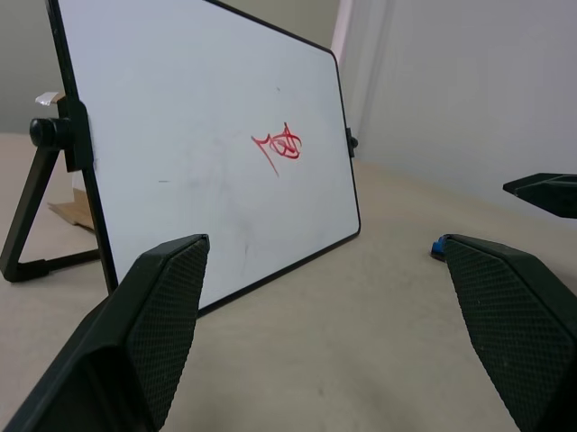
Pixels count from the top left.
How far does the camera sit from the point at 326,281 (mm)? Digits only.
278
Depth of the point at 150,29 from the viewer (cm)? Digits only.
19.5
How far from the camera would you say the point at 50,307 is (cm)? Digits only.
20.4
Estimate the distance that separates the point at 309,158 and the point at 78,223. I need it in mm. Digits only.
209
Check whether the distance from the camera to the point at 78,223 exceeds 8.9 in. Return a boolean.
true
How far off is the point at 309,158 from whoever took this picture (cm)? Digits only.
31.2
